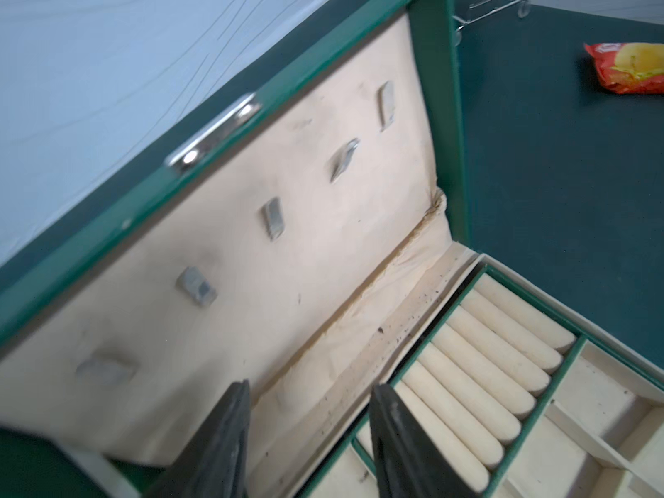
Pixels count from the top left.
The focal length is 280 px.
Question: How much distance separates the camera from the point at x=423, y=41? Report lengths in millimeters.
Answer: About 133 mm

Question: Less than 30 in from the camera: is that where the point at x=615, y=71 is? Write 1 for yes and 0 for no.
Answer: 1

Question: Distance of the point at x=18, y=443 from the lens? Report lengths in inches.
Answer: About 3.2 in

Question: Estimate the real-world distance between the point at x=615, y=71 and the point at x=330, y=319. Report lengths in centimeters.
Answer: About 43.9 cm

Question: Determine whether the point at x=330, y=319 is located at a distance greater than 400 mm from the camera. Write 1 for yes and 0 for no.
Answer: 0

